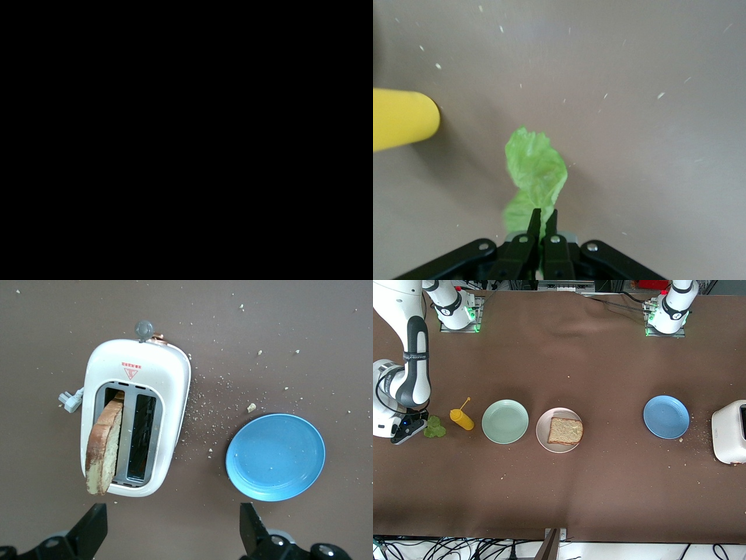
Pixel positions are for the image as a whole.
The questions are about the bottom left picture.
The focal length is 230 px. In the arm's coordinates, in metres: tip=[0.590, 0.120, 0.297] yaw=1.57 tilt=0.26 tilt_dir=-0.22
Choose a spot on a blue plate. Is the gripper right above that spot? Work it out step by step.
Blue plate: at (275, 456)
Going straight down, the gripper lands at: (191, 402)
Gap right in the picture ≈ 0.174 m
Gap up in the picture ≈ -0.117 m
Picture right, in the arm's axes = (cos(yaw), sin(yaw)) = (cos(1.57), sin(1.57)) = (0.001, 1.000)
Picture up, in the arm's axes = (-sin(yaw), cos(yaw)) = (-1.000, 0.001)
Move = gap right * picture right + gap up * picture up = 0.174 * (0.001, 1.000) + (-0.117) * (-1.000, 0.001) = (0.117, 0.174) m
Goal = tip + move = (0.590, 0.120) + (0.117, 0.174) = (0.707, 0.294) m
Distance to move = sqrt(0.117^2 + 0.174^2) = 0.210 m
Lined up (within 0.02 m)? 0.210 >= 0.02, so no
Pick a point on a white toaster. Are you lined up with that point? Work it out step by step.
White toaster: at (169, 384)
Going straight down, the gripper lands at: (191, 402)
Gap right in the picture ≈ -0.019 m
Gap up in the picture ≈ 0.064 m
Picture right, in the arm's axes = (cos(yaw), sin(yaw)) = (cos(1.57), sin(1.57)) = (0.001, 1.000)
Picture up, in the arm's axes = (-sin(yaw), cos(yaw)) = (-1.000, 0.001)
Move = gap right * picture right + gap up * picture up = -0.019 * (0.001, 1.000) + 0.064 * (-1.000, 0.001) = (-0.064, -0.019) m
Goal = tip + move = (0.590, 0.120) + (-0.064, -0.019) = (0.526, 0.101) m
Distance to move = sqrt((-0.064)^2 + (-0.019)^2) = 0.067 m
Lined up (within 0.02 m)? 0.067 >= 0.02, so no
